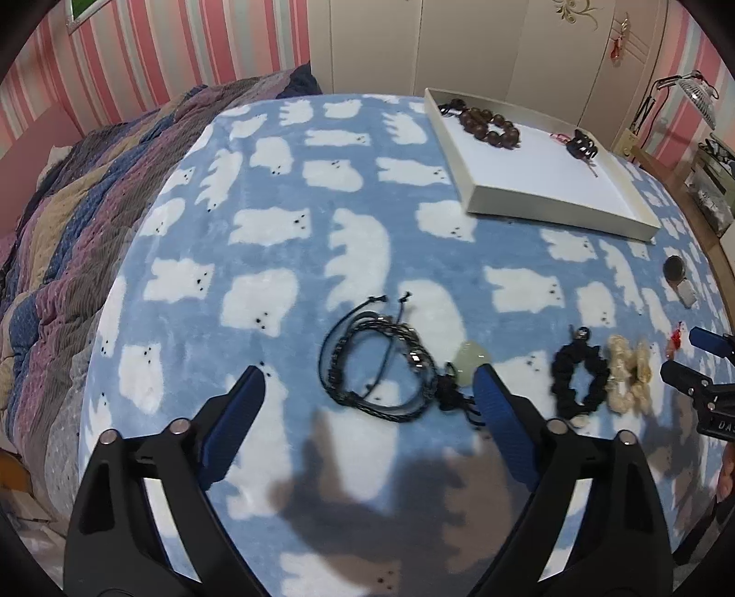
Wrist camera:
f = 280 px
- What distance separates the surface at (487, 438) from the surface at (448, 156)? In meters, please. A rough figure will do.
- Best guess: 0.27 meters.
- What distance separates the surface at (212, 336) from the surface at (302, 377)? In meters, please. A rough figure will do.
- Best guess: 0.07 meters.
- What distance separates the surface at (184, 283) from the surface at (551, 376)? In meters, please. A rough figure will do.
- Best guess: 0.30 meters.
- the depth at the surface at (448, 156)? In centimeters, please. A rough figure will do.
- Estimated at 27 centimeters.
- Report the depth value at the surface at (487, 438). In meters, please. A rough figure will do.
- Looks like 0.15 meters.
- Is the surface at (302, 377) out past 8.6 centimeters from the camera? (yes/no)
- yes
